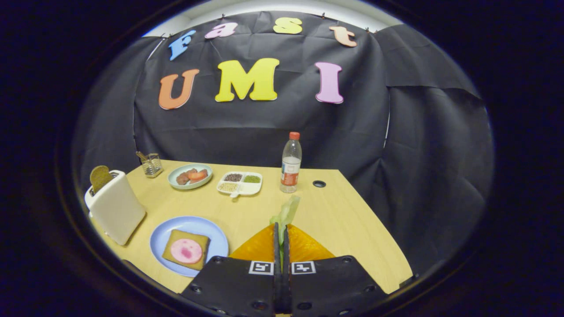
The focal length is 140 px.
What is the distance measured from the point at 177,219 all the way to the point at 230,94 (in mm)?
740

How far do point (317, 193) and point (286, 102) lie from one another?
559mm

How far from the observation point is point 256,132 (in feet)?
2.51

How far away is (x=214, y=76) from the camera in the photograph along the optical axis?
1.994 feet

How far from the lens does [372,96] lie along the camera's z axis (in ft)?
2.21

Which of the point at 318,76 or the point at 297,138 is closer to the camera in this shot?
the point at 297,138

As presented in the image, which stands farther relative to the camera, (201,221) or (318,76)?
(318,76)

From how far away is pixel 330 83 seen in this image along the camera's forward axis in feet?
2.21

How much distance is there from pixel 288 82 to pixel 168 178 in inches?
31.67

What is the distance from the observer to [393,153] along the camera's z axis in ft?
2.24

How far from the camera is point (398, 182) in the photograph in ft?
2.06

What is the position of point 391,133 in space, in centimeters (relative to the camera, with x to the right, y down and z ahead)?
(66.0, -20.2, 68.9)

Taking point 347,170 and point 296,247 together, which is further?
point 347,170

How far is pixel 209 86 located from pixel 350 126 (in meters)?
0.90

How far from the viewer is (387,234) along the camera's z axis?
0.895ft

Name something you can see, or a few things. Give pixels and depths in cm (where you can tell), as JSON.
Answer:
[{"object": "small wire holder", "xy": [152, 164]}, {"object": "leafy greens", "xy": [286, 212]}, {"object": "wooden table", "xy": [352, 220], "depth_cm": 35.9}, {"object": "clear bottle", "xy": [291, 163]}, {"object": "brown bread slice", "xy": [100, 176]}, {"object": "pale green plate", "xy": [178, 185], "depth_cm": 43.0}]

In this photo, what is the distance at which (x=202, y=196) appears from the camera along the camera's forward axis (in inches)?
16.23

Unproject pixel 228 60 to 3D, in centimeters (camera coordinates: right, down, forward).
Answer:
(-33.8, -68.2, 57.3)
